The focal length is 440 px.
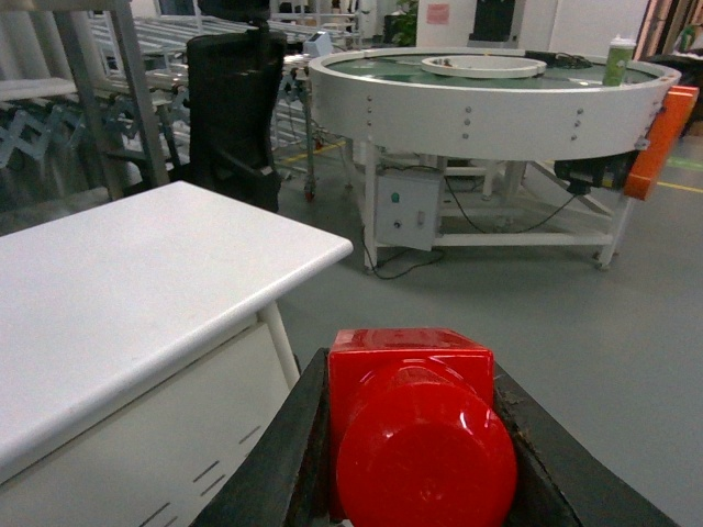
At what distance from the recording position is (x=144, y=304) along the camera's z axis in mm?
576

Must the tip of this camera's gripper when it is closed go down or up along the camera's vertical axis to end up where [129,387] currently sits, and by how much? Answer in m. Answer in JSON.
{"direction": "down", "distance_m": 0.097}

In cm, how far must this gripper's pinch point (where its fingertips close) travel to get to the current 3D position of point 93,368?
48.0

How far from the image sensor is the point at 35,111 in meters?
1.563

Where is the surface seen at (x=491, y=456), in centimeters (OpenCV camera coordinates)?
(2.0, 2.7, 6.6)

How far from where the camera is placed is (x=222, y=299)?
1.926 feet

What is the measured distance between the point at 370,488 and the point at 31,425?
1.556ft

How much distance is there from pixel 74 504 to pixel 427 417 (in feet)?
2.276

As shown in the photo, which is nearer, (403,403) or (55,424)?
(403,403)

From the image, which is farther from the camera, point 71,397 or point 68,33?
point 68,33

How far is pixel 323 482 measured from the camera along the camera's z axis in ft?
0.273

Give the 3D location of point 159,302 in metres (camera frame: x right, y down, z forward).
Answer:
(-0.259, 0.037, 0.581)

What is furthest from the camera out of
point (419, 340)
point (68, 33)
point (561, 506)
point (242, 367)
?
point (68, 33)

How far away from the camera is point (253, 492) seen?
0.203 feet

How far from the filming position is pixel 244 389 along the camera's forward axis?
2.538 ft

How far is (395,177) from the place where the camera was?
5.917 ft

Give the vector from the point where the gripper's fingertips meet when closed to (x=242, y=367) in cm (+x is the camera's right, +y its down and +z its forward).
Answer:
(-20.7, 13.8, 66.4)

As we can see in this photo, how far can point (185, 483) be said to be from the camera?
70.2 centimetres

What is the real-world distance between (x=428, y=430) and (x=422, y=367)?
0.016 metres

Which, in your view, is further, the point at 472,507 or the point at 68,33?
the point at 68,33

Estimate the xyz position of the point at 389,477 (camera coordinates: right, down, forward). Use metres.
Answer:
(0.005, 0.030, 0.065)

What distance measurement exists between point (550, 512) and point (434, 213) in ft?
5.969

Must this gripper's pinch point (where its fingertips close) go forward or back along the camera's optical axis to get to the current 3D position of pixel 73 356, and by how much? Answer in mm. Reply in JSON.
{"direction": "forward", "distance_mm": 390}

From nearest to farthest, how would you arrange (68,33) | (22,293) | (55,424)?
1. (55,424)
2. (22,293)
3. (68,33)

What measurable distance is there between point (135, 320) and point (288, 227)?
297 mm

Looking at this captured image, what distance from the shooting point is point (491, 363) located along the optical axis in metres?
0.084

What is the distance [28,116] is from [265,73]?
2.756ft
